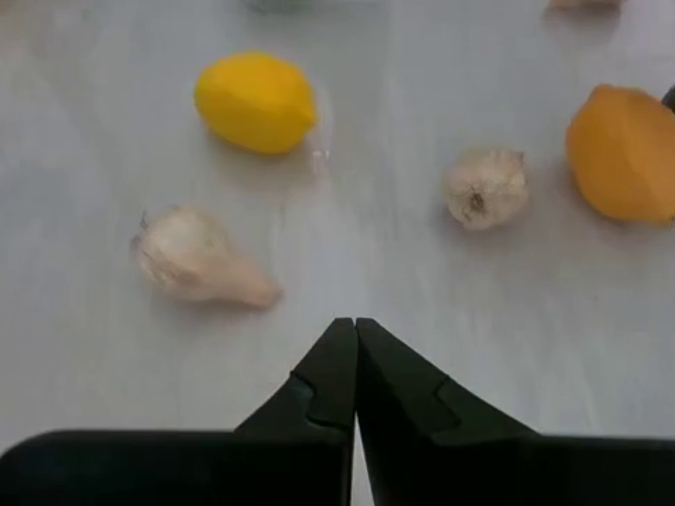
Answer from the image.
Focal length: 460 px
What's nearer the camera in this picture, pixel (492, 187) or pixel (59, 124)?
Pixel (492, 187).

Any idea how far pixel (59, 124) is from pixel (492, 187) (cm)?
24.5 centimetres.

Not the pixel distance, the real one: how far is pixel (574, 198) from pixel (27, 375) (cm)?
28.9 centimetres.

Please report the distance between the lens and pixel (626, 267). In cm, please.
24.1 centimetres.

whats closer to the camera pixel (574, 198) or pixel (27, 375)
Pixel (27, 375).

